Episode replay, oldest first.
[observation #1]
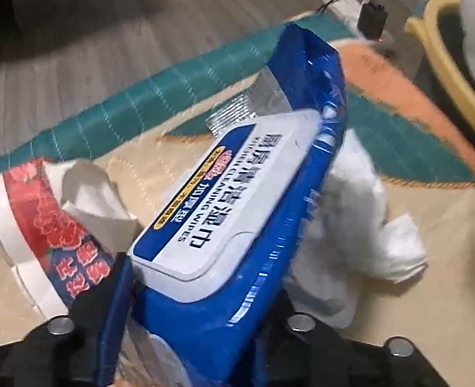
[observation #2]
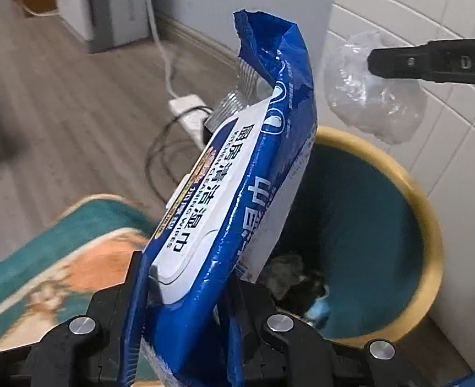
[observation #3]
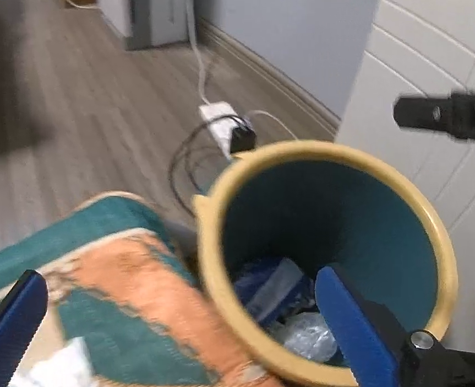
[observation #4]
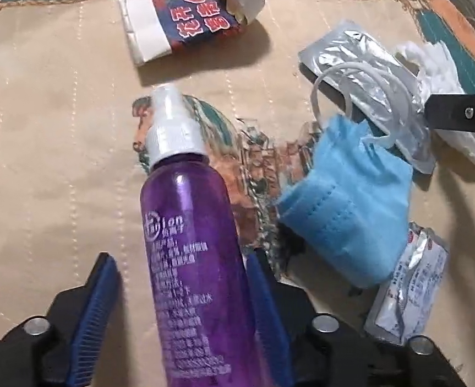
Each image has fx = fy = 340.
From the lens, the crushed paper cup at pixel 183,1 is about 15.5 centimetres away.
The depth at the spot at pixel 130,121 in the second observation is 76.9 centimetres.
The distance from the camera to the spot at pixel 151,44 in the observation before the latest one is 104.7 centimetres.
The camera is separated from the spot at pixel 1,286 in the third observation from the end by 23.0 centimetres.
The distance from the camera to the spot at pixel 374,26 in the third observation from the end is 39.9 centimetres.
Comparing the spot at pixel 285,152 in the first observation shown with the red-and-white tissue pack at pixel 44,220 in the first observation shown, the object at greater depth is the red-and-white tissue pack at pixel 44,220 in the first observation shown.
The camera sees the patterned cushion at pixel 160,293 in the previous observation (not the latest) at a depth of 26.0 centimetres.
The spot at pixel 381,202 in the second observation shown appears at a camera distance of 38.2 centimetres.
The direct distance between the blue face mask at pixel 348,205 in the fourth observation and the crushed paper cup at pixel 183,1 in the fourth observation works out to 13.1 centimetres.
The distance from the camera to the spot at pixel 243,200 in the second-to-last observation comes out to 34.2 centimetres.
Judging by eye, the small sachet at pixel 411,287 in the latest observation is 13.0 centimetres from the camera.
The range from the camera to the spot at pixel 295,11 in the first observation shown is 67.6 centimetres.
